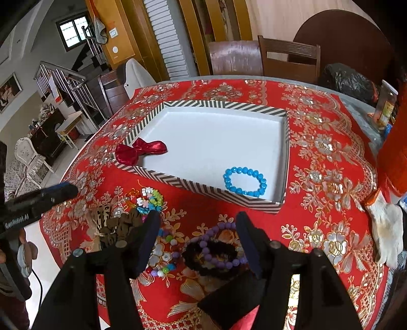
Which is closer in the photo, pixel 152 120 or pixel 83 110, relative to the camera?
pixel 152 120

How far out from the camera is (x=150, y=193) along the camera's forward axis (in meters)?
0.246

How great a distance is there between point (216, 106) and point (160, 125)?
0.154 meters

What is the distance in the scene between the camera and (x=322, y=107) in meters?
0.319

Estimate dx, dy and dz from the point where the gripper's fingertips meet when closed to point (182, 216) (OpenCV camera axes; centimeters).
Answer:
(-2.3, 2.7, 9.6)

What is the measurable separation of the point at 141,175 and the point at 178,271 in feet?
0.628

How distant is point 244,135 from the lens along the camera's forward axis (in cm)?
30.0

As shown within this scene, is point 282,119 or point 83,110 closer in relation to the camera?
point 282,119

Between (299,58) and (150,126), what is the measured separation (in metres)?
1.019

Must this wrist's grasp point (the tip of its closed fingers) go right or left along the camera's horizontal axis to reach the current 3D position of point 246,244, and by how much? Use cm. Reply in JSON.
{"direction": "right", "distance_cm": 2.9}

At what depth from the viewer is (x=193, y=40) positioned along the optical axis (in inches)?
31.10

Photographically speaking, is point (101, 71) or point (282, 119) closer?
point (282, 119)

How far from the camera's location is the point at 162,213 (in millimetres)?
235

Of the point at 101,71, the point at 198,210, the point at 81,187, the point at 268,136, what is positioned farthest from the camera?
the point at 101,71

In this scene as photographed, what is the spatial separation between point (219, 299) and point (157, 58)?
1.395 meters

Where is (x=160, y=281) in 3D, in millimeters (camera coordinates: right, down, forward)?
(-49, 145, 170)

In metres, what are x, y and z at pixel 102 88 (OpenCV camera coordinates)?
(-0.771, -0.707, 0.974)

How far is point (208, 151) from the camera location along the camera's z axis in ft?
0.954

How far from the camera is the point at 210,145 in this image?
0.993 feet

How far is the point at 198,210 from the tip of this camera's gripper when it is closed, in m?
0.099

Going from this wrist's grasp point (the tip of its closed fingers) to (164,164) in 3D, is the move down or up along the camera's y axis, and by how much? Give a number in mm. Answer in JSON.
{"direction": "up", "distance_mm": 55}

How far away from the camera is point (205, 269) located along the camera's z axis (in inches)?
6.05

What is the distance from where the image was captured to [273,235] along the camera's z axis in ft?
0.582

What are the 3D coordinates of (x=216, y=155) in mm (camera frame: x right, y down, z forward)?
(36, -34, 282)

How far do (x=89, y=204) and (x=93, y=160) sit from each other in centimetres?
16.3

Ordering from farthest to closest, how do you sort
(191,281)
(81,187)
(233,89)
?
(233,89)
(81,187)
(191,281)

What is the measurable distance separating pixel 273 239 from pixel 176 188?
0.561 feet
